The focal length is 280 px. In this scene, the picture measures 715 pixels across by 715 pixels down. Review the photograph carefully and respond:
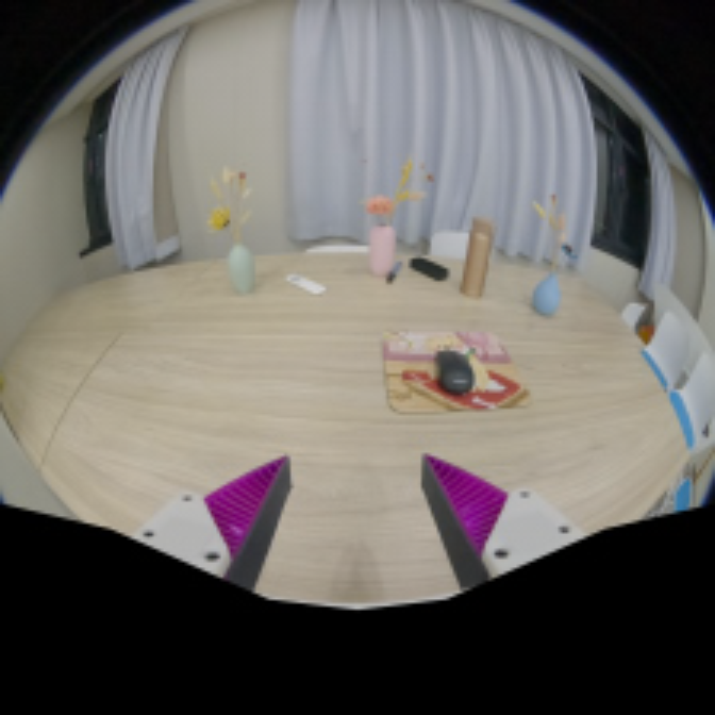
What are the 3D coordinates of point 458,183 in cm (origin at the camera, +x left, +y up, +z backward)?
(-47.3, 81.8, -107.4)

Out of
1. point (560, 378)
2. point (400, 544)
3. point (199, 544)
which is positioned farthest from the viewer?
point (560, 378)

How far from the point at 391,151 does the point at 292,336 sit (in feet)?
3.34

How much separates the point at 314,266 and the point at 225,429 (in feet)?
1.98

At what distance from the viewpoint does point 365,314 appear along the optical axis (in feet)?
2.01

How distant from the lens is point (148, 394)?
40.6 centimetres

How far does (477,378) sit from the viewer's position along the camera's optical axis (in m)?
0.46

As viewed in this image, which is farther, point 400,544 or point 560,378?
point 560,378

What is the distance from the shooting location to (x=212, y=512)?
0.289ft

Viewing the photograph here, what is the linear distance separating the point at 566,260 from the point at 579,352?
3.696 feet

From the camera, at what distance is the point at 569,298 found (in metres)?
0.78

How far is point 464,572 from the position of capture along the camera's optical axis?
0.230 ft

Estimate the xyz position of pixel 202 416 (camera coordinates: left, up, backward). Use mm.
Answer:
(243, -94, -383)

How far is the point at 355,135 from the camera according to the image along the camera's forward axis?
3.028 feet

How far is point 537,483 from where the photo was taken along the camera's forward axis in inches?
11.77

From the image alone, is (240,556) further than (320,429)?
No

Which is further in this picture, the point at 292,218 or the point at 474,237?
the point at 292,218

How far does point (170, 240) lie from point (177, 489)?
1.39 metres

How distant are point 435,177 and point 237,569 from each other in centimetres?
137.3

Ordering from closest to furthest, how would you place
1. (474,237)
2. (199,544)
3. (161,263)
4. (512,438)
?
(199,544), (512,438), (474,237), (161,263)

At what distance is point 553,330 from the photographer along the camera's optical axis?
1.961 ft

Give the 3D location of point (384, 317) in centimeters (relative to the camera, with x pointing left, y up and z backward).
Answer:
(-5.8, 8.5, -60.4)

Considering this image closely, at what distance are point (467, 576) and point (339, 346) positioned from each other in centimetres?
47.3
